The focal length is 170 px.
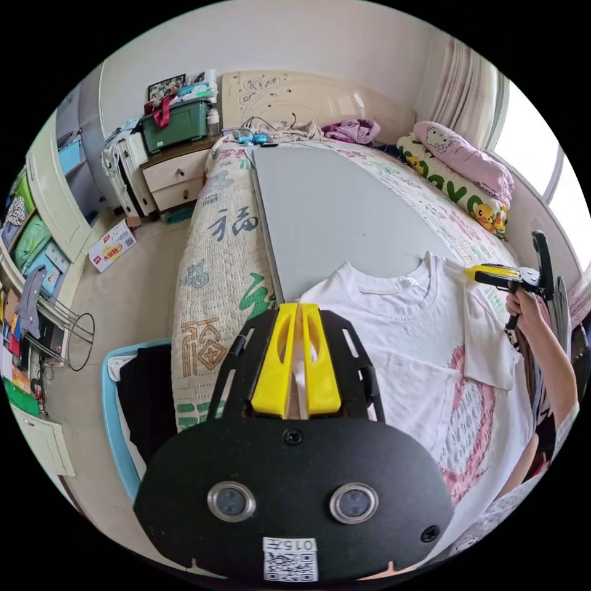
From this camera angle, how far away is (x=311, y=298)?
23.1cm

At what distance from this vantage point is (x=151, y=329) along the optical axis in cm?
72.3

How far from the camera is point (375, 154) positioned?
3.053ft

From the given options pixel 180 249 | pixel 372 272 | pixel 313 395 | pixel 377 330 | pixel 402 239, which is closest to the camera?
pixel 313 395

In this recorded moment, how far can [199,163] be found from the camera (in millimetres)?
825

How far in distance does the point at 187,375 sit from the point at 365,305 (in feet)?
0.91

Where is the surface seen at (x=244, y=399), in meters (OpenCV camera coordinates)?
(-0.022, 0.040, 0.061)

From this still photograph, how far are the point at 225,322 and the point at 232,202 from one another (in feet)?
1.14

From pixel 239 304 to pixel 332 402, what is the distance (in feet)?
0.73

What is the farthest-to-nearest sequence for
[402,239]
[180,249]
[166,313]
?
[180,249] > [166,313] > [402,239]

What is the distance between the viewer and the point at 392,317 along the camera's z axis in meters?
0.24

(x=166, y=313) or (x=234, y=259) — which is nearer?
(x=234, y=259)

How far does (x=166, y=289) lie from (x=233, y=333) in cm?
93.0

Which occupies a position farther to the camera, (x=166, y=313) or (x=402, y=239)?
(x=166, y=313)

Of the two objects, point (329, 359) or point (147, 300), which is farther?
point (147, 300)

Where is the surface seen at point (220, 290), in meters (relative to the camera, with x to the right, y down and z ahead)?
(-0.128, -0.016, 0.269)

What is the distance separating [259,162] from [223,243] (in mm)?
496

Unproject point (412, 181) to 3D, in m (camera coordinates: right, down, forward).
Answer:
(0.661, -0.688, 0.721)

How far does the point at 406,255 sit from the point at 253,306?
12.81 inches

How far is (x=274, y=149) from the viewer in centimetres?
68.6

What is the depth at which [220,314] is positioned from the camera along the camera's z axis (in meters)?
0.25

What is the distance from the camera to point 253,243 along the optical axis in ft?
1.06

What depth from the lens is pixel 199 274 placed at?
0.29 metres
